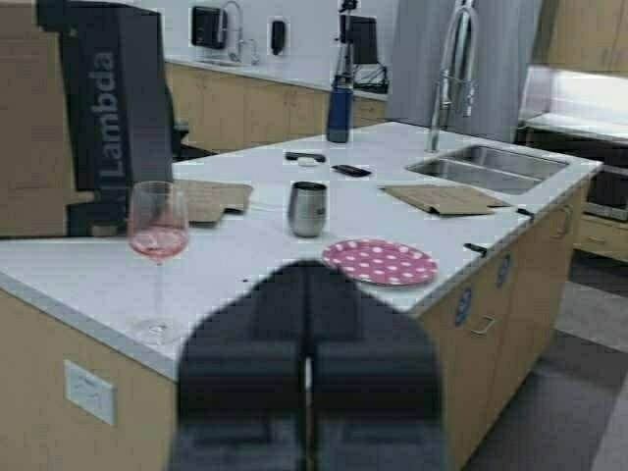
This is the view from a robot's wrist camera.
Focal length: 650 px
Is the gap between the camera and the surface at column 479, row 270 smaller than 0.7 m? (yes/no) no
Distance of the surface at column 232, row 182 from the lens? 1.68 m or so.
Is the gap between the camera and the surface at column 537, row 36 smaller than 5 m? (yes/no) yes
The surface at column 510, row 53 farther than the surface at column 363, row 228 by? About 2.18 m further away.
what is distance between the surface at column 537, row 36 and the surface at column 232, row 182 Straight line: 2.75 m.
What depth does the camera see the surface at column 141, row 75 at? It's roughly 1.22 m from the lens.
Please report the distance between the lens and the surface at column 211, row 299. I'd say 1.03 m.
